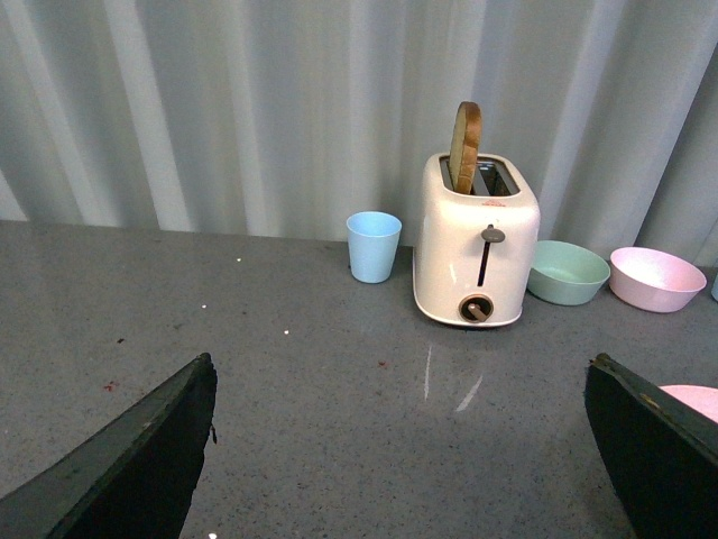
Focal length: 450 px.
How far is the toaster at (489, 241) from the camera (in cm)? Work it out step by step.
Physical size ~ 13.2 cm
Endpoints: (419, 233), (534, 247)
Size in the image = sqrt((534 - 419)**2 + (247 - 233)**2) = 116 px
Depth = focal length * physical size / size in the image = 450 * 13.2 / 116 = 51.2 cm
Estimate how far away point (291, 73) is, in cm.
64.4
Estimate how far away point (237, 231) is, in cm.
79.4
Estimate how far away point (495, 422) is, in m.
0.443
